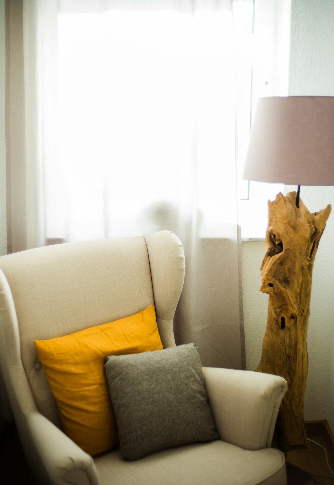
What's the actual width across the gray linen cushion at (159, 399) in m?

0.35 m.

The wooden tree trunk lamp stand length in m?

0.99 m.

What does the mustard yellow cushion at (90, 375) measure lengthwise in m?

0.54 m.

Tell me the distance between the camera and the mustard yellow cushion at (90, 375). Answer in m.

2.03 m.

